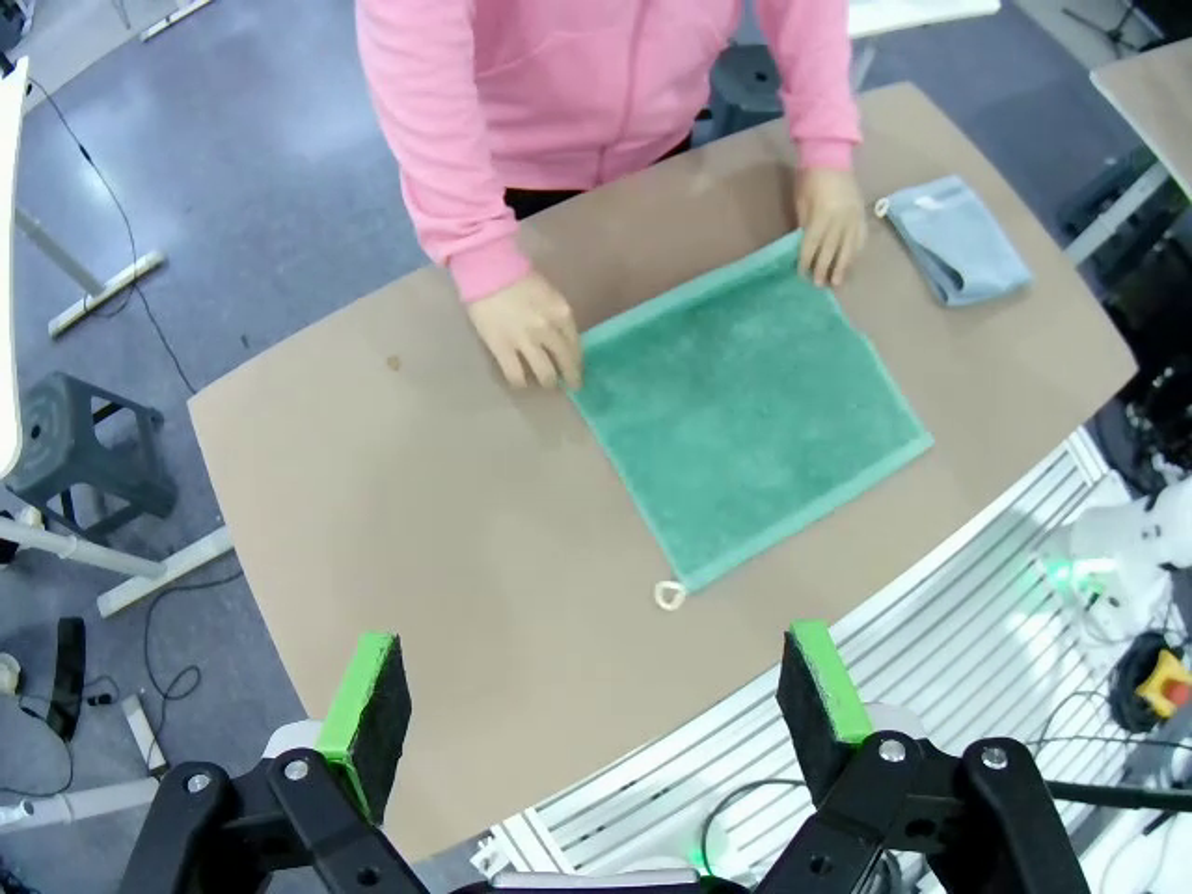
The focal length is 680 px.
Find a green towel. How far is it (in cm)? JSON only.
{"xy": [742, 410], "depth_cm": 74.1}
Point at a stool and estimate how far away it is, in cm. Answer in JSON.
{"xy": [64, 408], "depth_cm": 122.8}
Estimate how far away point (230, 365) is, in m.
1.705
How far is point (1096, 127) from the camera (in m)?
2.135
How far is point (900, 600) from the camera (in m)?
0.819
